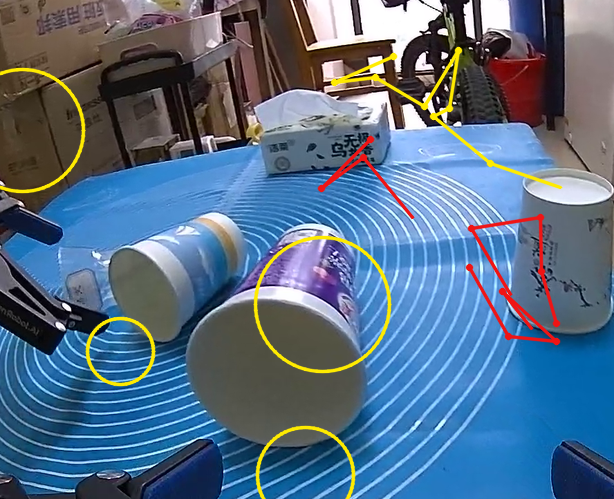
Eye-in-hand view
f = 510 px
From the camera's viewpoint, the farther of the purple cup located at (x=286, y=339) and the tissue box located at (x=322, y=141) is the tissue box.
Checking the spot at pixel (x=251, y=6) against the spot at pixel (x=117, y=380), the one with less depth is the spot at pixel (x=117, y=380).
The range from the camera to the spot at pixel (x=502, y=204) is 41.7 cm.
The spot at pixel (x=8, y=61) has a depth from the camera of 78.2 cm.
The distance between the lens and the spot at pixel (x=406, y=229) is 40.5 cm.
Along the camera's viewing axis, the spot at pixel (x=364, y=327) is 30.6 cm out.
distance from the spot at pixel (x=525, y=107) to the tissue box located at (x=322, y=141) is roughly 164.7 cm
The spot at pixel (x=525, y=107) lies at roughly 188.4 cm from the camera.
